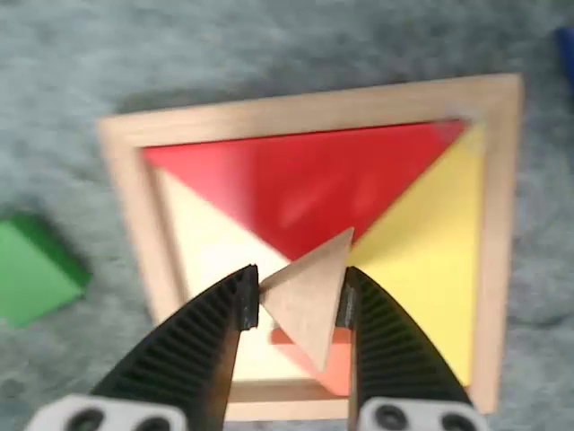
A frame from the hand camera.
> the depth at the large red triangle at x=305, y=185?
12 cm.
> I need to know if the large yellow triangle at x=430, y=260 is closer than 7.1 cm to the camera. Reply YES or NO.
NO.
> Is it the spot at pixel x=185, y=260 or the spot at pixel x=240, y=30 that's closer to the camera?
The spot at pixel x=240, y=30.
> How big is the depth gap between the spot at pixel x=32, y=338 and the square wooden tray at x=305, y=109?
5 cm.
